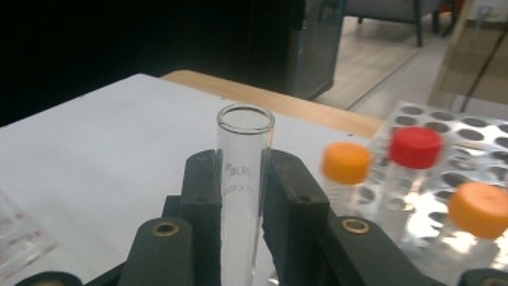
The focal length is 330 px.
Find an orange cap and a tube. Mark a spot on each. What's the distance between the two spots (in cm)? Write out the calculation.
Orange cap: pixel (345, 164), depth ≈ 14.4 cm
Tube: pixel (242, 208), depth ≈ 9.2 cm
Offset in the image plane ≈ 5.1 cm
Depth offset = 14.4 − 9.2 = 5.2 cm
Total distance = √(offset in the image plane² + depth offset²) = √(5.1² + 5.2²) = 7.3 cm
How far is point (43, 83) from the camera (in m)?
0.865
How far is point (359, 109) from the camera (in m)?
2.007
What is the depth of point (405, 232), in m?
0.176
